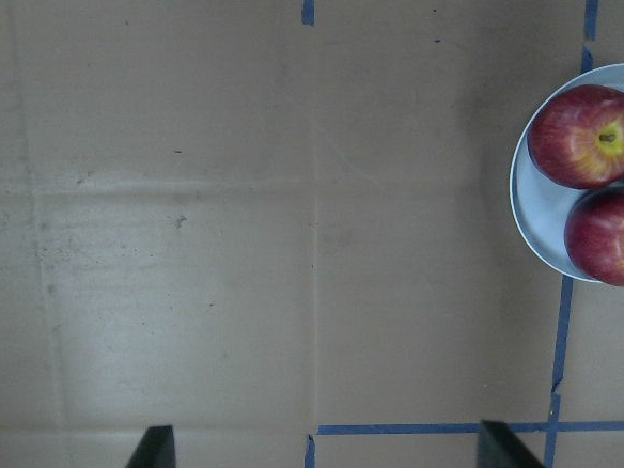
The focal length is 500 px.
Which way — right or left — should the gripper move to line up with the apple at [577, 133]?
right
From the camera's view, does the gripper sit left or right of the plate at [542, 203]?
left
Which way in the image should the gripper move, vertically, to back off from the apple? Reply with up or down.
down
